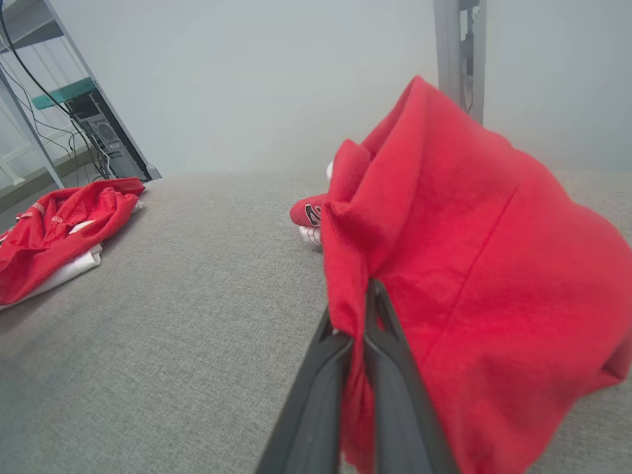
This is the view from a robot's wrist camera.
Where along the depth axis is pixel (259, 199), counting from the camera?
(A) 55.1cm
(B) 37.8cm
(B) 37.8cm
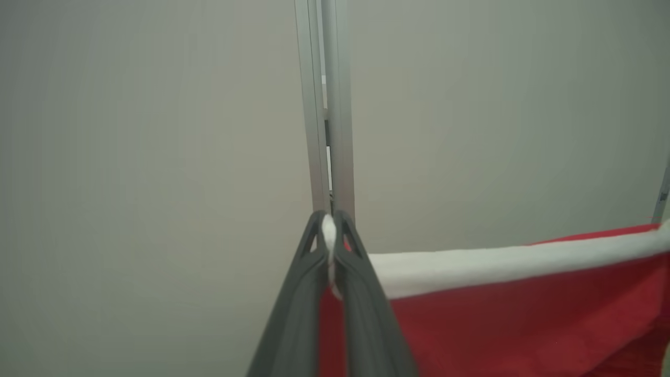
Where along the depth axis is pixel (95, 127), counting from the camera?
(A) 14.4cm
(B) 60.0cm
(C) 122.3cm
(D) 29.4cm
(D) 29.4cm
